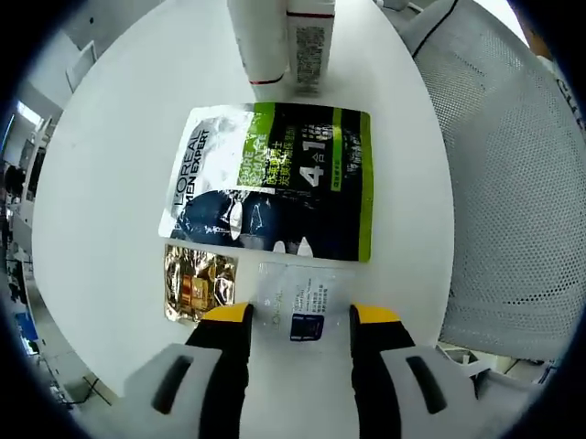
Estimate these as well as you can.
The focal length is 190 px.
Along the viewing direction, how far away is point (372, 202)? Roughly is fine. approximately 13cm
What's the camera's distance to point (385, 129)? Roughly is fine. approximately 14cm
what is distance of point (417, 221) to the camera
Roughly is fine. approximately 13cm
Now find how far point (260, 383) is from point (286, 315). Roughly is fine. approximately 7cm
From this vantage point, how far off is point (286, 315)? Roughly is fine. approximately 12cm
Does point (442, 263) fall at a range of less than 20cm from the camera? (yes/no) yes
